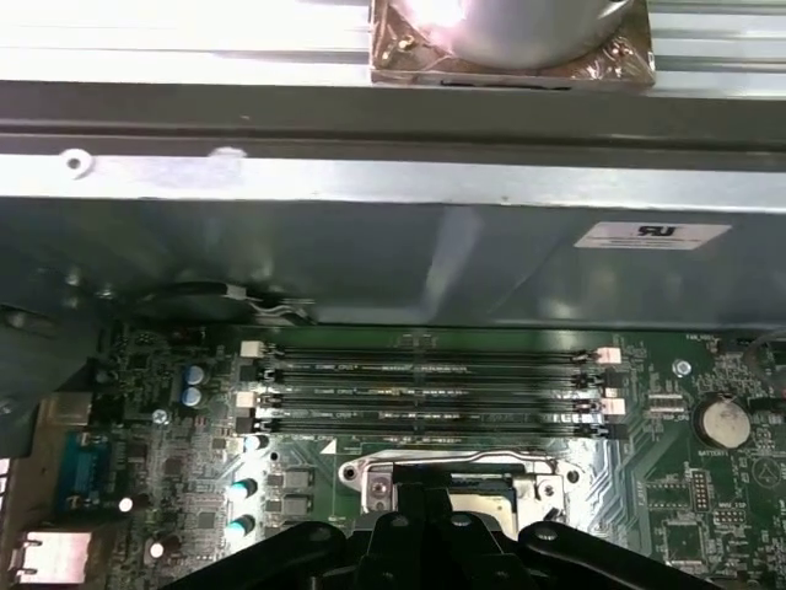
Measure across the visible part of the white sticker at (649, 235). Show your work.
Physical span ≈ 3.1 cm
Edge pixels: (586, 234), (714, 237)
Span in pixels = sqrt((714 - 586)^2 + (237 - 234)^2) = 128 px
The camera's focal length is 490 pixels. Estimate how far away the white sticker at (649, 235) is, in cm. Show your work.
Distance from the camera = focal length * physical span / span in pixels = 490 * 3.1 / 128 = 11.9 cm
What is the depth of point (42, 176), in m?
0.072
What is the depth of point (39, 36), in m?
0.278
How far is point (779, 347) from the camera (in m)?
0.224
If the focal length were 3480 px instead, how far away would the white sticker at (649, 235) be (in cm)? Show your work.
Distance from the camera = focal length * physical span / span in pixels = 3480 * 3.1 / 128 = 84.3 cm
